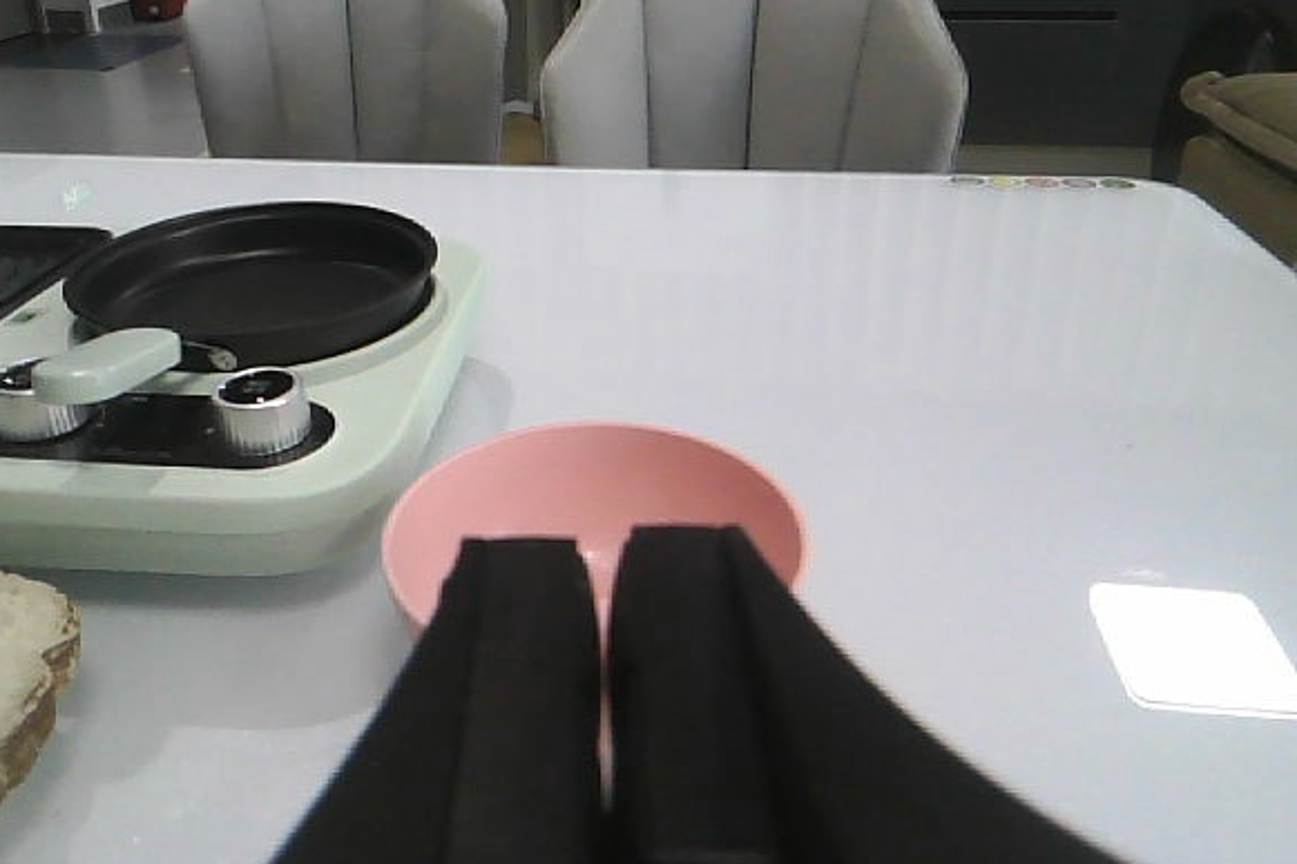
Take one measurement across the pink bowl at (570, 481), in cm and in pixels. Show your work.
Actual span ≈ 13.3 cm
Edges: (386, 530), (798, 509)
Apparent span = √((798 - 386)² + (530 - 509)²) = 413 px
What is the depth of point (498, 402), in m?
0.539
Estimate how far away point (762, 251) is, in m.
0.727
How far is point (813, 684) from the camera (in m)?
0.081
